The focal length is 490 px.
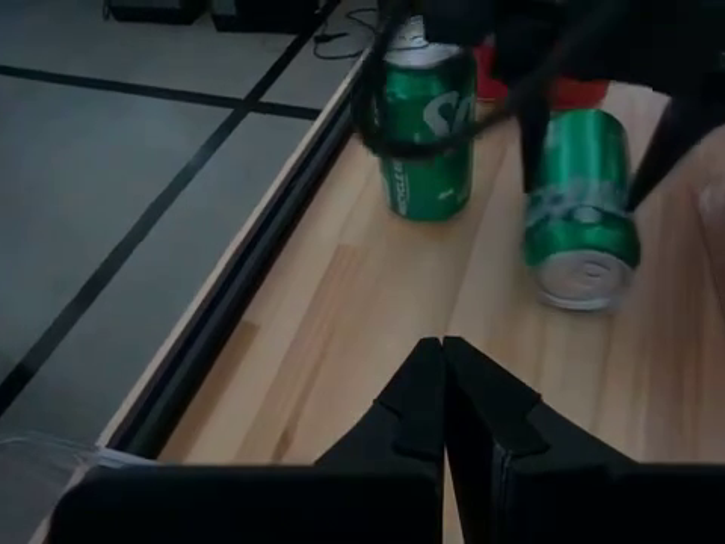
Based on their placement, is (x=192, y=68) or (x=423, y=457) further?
(x=192, y=68)

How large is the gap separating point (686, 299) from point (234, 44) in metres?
2.491

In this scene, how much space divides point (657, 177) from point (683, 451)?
13.8 cm

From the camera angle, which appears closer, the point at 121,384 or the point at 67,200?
the point at 121,384

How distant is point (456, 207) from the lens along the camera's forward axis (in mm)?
338

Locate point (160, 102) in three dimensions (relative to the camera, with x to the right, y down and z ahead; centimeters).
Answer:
(-86.2, -72.9, 214.7)

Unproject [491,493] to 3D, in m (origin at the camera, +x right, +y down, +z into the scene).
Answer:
(0.018, 0.031, 0.067)

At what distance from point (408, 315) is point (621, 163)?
0.154 metres

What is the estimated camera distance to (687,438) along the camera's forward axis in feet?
0.783

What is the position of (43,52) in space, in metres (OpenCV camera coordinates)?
(-1.643, -1.133, 2.607)

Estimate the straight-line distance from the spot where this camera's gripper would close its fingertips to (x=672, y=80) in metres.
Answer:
0.149

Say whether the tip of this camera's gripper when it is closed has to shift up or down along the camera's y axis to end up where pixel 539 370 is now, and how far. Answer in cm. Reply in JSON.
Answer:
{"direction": "down", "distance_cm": 3.6}

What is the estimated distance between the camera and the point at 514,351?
283mm

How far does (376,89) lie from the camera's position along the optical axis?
27.7 centimetres

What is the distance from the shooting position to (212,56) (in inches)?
92.05

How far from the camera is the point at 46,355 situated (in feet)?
4.585

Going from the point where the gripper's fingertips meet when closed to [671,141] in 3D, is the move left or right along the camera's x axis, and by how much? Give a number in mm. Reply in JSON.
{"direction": "right", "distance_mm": 126}

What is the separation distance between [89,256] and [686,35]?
1759mm

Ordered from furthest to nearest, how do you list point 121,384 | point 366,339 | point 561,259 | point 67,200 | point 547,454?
point 67,200 > point 121,384 > point 366,339 > point 561,259 > point 547,454

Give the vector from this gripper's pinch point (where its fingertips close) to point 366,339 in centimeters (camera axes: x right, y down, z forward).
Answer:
(-1.4, 2.1, 19.4)

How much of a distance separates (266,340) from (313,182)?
0.137m

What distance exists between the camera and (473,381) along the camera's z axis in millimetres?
80

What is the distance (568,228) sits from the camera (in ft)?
0.821

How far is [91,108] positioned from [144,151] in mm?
495

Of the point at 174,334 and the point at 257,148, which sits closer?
the point at 174,334

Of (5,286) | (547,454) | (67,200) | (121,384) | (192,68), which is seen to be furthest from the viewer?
(192,68)

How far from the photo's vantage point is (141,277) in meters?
1.525
